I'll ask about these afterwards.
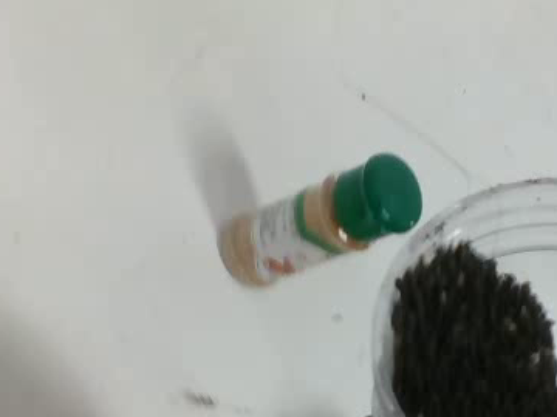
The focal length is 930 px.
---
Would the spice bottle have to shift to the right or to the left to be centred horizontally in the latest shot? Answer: left
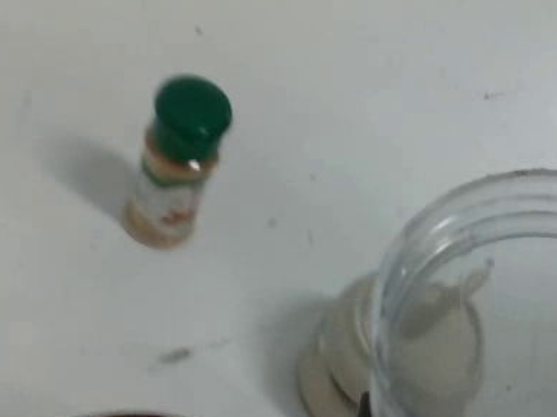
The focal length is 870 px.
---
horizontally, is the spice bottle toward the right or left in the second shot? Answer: left
